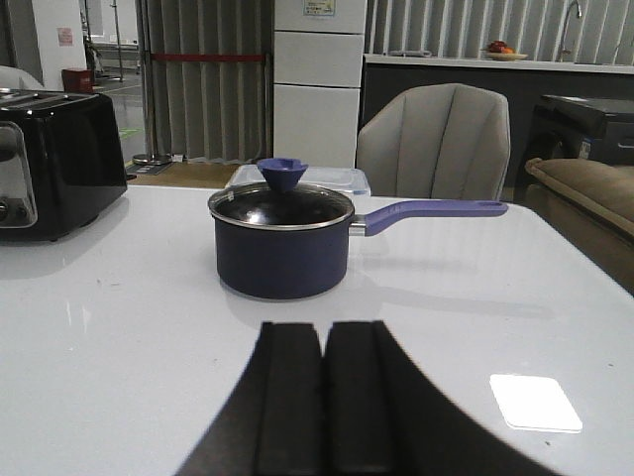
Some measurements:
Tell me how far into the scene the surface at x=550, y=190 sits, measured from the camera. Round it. Around 157 cm.
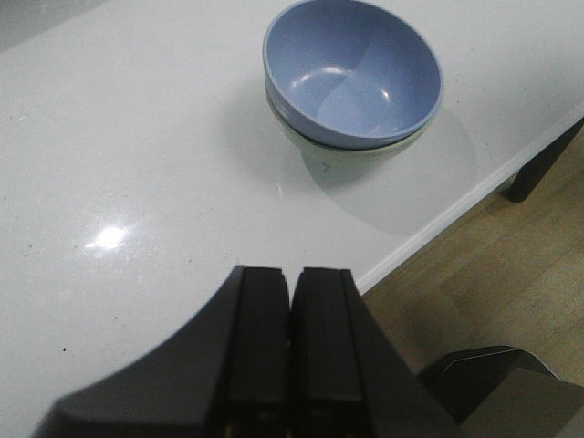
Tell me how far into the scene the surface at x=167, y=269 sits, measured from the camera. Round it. Around 33 cm.
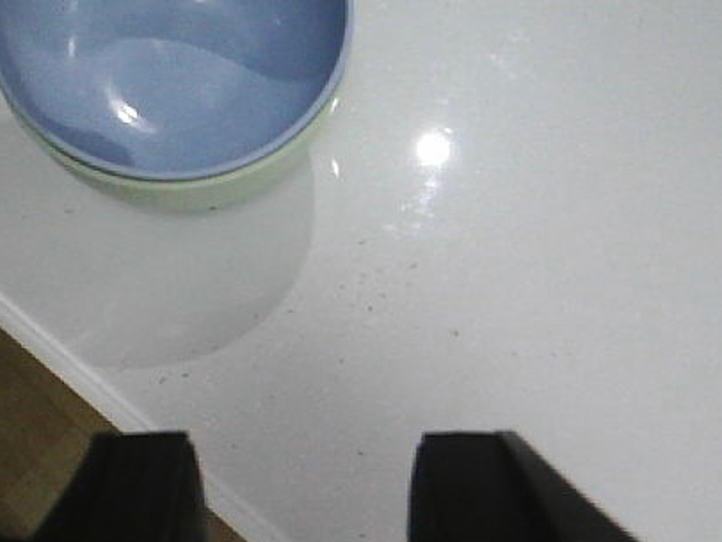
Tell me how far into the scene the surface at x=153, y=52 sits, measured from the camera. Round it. Around 36 cm.
